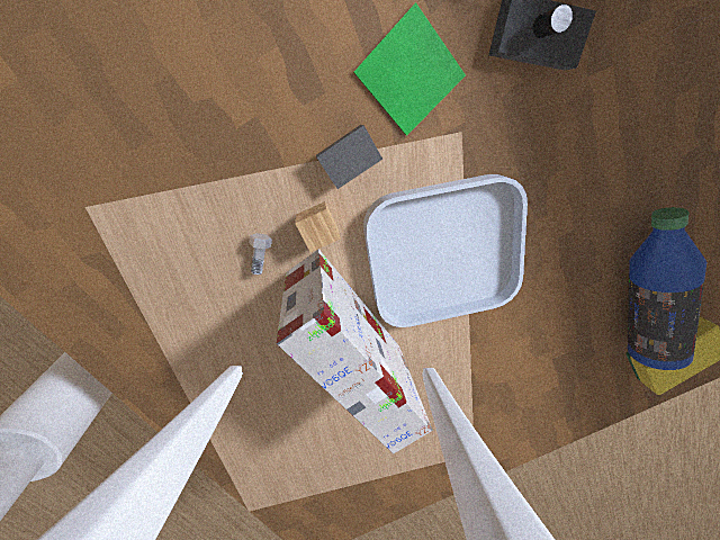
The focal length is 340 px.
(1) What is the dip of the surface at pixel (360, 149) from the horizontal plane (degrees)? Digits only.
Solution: 0
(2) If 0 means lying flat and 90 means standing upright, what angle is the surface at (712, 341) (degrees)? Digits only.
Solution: 0
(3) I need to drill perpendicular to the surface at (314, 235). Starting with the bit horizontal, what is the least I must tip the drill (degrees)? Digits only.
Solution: 90
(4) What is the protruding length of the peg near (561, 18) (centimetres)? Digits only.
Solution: 2.5
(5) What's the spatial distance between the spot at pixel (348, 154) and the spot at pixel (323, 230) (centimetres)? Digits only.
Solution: 7.3
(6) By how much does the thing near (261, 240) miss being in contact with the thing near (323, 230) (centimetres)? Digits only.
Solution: 3.2
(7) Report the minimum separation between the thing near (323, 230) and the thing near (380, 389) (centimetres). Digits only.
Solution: 1.1
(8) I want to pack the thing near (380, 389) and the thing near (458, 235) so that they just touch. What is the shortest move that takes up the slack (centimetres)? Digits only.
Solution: 1.0
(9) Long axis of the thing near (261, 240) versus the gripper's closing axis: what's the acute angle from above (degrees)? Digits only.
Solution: 77
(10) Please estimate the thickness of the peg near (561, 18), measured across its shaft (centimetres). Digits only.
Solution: 1.8
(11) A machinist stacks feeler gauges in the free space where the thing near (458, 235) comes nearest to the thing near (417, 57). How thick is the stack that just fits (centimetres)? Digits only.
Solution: 5.3
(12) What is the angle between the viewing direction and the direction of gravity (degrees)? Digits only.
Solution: 26
